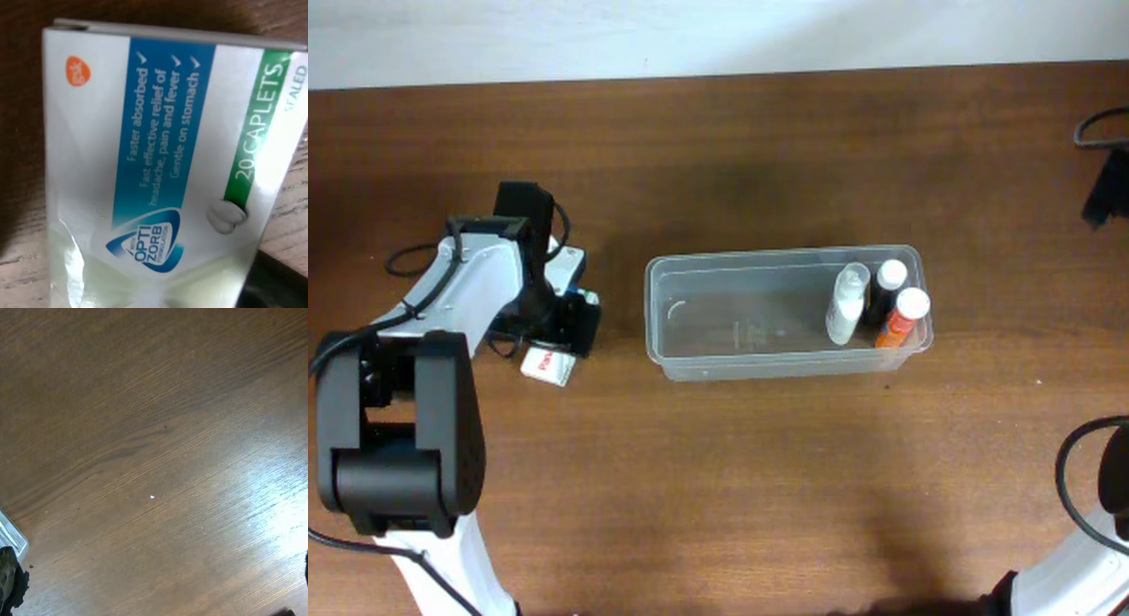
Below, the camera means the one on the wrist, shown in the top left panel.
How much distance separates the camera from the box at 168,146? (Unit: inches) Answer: Looks like 2.2 inches.
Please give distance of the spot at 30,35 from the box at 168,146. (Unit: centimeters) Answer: Estimated: 4.5 centimeters.
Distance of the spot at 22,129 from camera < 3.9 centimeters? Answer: No.
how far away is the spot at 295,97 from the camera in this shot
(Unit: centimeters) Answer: Its depth is about 5.6 centimeters.
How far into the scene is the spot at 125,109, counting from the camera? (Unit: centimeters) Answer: 5.1 centimeters, roughly.
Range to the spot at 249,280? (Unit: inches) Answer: Its depth is about 3.0 inches.
